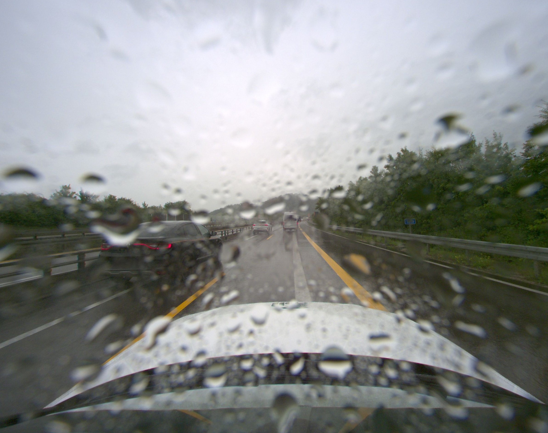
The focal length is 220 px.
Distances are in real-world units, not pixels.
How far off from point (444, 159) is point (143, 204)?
71539mm

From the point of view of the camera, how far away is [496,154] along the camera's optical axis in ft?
35.0

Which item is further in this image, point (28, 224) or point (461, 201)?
point (28, 224)

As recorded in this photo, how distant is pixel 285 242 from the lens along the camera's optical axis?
28107mm

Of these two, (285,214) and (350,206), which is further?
(350,206)

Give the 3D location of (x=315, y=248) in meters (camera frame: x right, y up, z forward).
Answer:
(2.29, -1.70, 11.84)

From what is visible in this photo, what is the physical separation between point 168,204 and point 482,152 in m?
82.6

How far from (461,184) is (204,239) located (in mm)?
13753

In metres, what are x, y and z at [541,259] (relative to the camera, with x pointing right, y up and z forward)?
(6.36, -1.00, 4.88)

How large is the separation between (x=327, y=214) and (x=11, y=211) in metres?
56.3

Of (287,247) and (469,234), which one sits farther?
(287,247)

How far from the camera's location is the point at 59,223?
3796 centimetres

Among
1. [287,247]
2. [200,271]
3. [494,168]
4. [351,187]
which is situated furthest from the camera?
[351,187]

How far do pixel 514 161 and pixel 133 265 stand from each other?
51.4 ft

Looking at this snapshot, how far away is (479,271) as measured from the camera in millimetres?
6170

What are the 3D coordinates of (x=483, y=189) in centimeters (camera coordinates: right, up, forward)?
(1039, 133, 1039)

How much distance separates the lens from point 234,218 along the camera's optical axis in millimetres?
23490

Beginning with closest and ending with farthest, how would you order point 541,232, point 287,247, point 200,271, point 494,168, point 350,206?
point 200,271
point 541,232
point 494,168
point 287,247
point 350,206

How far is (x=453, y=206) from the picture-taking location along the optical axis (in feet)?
39.7

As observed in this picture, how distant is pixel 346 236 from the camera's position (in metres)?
20.6

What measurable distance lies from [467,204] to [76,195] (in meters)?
57.2

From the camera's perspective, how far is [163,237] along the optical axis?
4979mm

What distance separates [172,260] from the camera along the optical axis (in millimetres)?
5170
